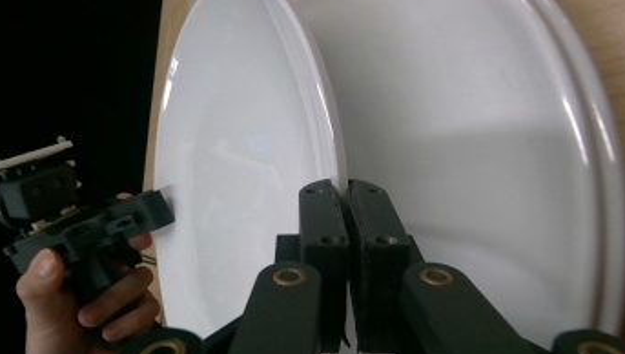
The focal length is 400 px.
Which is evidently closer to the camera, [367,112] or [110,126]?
[367,112]

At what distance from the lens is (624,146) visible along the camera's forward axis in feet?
0.293

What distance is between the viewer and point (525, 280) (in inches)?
3.45

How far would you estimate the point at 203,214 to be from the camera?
9.90 inches

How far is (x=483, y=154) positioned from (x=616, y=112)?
3.2 cm

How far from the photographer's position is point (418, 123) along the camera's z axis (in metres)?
0.138

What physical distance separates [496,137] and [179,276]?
0.727 feet

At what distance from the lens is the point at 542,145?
10.1 centimetres

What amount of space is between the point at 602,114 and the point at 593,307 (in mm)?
44

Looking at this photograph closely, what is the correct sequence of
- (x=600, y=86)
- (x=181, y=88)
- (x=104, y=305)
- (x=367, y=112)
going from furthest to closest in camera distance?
(x=104, y=305), (x=181, y=88), (x=367, y=112), (x=600, y=86)

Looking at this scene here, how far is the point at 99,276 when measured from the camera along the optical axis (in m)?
0.277

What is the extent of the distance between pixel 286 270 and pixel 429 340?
2.5 centimetres

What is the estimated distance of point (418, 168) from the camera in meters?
0.136

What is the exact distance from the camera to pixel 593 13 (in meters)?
0.098

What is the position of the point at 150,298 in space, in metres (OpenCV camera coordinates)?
(-0.131, 0.098, 0.315)

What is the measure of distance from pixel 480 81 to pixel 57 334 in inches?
12.75

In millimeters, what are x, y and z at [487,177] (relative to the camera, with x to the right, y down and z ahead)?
(50, 0, 113)

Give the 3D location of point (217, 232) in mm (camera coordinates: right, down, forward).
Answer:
(-59, 34, 243)

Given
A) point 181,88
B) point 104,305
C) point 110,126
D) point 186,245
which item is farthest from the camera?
point 110,126

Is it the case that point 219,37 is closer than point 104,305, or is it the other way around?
point 219,37

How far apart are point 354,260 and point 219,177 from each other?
17.3cm

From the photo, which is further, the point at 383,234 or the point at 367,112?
the point at 367,112

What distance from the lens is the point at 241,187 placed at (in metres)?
0.225
